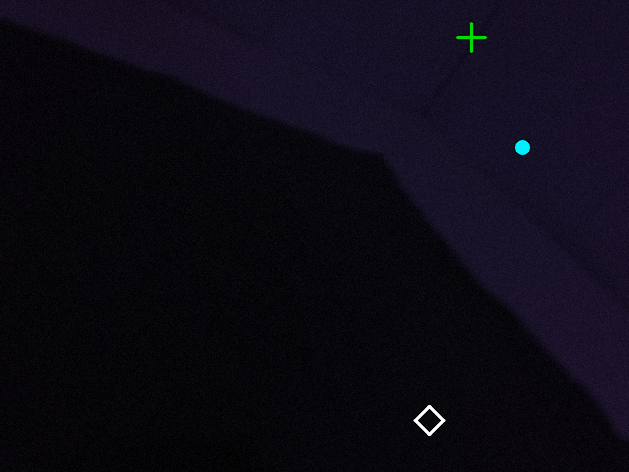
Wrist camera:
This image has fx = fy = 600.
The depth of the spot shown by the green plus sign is 107.8 cm.
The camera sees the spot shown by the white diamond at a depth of 35.6 cm.
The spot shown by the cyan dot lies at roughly 98.7 cm from the camera.
